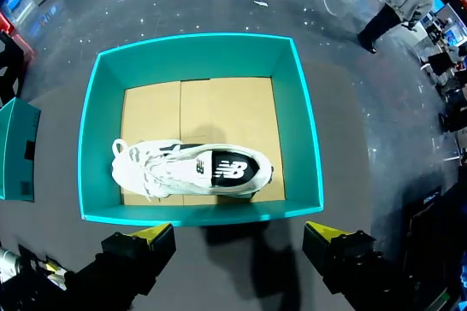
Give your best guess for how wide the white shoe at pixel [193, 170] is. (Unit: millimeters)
76
